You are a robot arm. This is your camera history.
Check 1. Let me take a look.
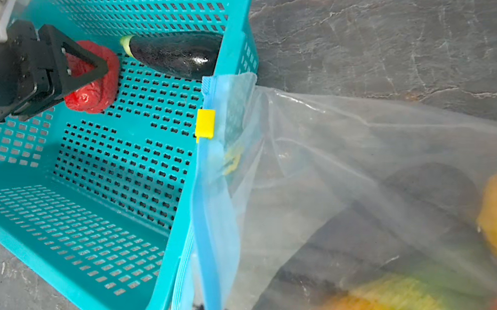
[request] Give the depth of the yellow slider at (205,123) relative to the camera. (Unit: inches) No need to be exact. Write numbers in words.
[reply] Six inches.
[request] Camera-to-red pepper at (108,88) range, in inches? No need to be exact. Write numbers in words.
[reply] Fifteen inches.
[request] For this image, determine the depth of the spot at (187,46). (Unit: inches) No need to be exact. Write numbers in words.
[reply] Twelve inches.
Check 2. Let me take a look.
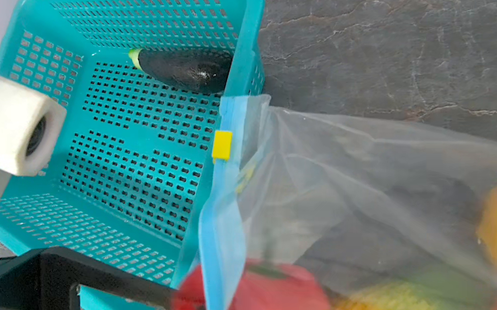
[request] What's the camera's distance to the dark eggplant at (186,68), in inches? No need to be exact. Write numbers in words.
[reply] Thirteen inches.
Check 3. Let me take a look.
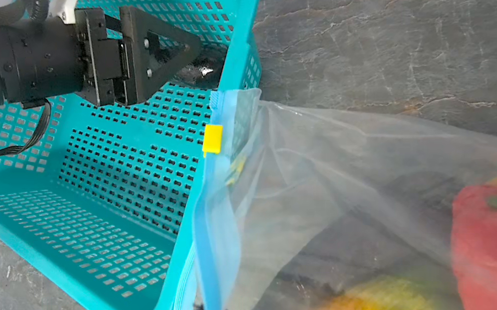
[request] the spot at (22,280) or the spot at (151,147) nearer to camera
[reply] The spot at (151,147).
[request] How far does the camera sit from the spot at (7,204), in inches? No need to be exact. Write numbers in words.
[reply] Thirteen inches.
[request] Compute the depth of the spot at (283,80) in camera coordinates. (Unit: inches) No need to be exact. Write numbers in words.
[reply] Thirteen inches.
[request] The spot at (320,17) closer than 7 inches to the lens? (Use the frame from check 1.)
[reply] No.
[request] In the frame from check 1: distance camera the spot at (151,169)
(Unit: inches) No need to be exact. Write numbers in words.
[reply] Fourteen inches.
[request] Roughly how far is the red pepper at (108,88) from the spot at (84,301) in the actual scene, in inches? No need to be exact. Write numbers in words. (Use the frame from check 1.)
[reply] Nine inches.
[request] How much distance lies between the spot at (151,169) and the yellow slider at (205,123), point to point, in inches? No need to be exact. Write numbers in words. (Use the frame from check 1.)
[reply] Nine inches.
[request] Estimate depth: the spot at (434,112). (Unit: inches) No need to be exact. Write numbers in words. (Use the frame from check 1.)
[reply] Ten inches.
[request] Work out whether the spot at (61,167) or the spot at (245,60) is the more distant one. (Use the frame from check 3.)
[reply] The spot at (61,167).
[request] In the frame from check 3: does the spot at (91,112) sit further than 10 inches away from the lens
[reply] Yes.
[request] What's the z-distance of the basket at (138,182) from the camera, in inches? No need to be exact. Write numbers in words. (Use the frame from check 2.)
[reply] Fifteen inches.
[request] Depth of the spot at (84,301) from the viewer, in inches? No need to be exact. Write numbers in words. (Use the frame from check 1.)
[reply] Nine inches.
